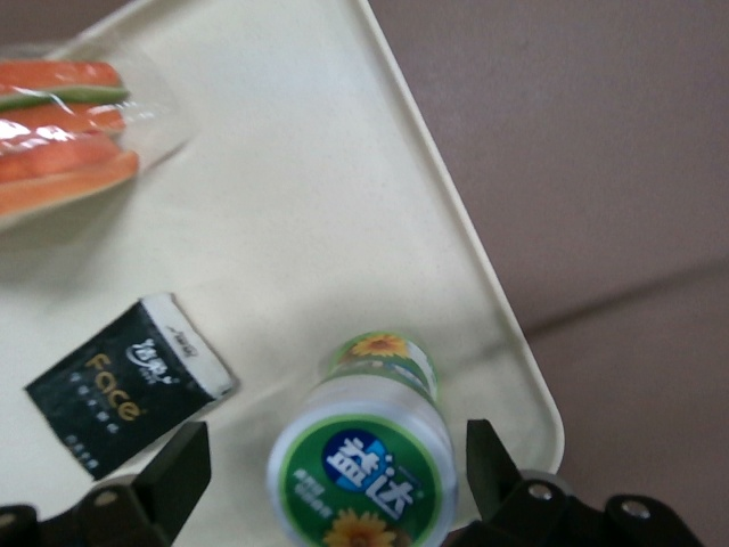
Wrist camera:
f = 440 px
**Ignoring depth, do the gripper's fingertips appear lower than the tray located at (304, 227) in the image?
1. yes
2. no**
1

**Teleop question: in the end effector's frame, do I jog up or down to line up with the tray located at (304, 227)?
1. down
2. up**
2

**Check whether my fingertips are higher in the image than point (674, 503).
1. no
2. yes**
2

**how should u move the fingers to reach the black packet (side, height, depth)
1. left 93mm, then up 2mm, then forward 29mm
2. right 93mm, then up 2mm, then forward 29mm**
1

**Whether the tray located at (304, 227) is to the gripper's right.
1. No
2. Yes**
1

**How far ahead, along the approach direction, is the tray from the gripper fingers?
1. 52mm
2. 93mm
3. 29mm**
1

